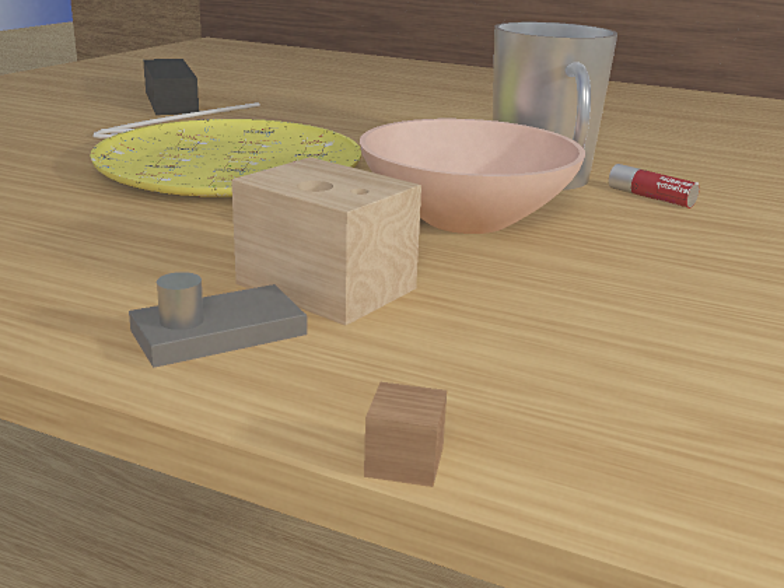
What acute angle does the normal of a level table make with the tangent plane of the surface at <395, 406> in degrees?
90 degrees
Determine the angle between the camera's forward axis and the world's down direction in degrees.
66 degrees
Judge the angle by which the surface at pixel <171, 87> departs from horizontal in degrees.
90 degrees
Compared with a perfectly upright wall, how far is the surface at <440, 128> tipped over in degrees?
19 degrees
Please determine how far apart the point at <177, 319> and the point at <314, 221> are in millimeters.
88 mm
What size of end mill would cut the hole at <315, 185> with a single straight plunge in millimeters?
20 mm
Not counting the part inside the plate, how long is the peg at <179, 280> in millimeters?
22 mm
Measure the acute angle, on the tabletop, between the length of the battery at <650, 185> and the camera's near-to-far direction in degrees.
47 degrees
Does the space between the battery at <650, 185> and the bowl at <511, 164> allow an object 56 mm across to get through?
yep
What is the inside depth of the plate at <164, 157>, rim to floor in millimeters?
14 mm
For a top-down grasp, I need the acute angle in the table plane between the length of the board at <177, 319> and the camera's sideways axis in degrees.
29 degrees
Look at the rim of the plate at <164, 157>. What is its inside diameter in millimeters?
218 mm
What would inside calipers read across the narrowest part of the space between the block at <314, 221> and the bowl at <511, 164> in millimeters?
47 mm
